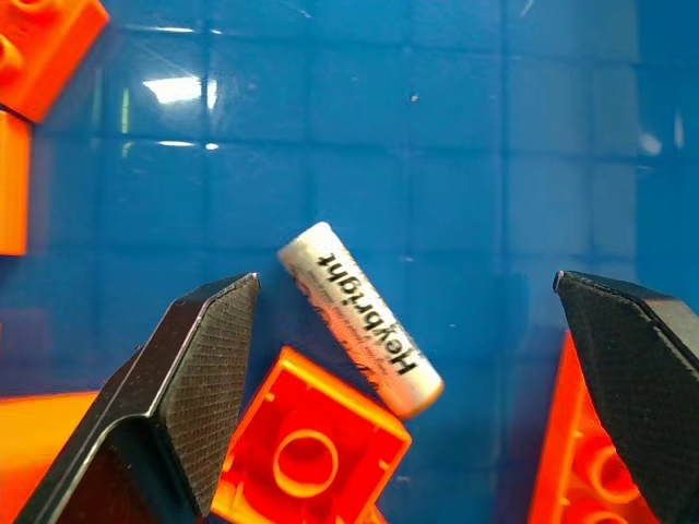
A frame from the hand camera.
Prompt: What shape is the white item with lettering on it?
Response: A small cylinder

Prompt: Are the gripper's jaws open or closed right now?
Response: Open

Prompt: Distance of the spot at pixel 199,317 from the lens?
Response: 73 millimeters.

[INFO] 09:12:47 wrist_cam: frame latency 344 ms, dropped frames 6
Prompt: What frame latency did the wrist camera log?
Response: The log gives a frame latency of 344 ms.

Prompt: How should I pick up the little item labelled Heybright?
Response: Grip it gently across its middle

